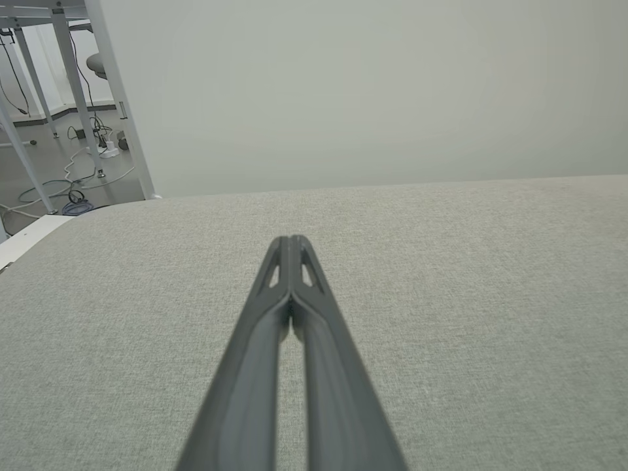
- how far away is point x=392, y=355 from the camera in this shot
In centimeters, please.
- 23.7 centimeters or so.
- From this vantage point, how far off is point x=391, y=269? In centimeters, please.
- Point x=391, y=269 sits about 30.8 centimeters away.
- Range to point x=271, y=152? In centimeters, please.
- About 68.3 centimeters from the camera.
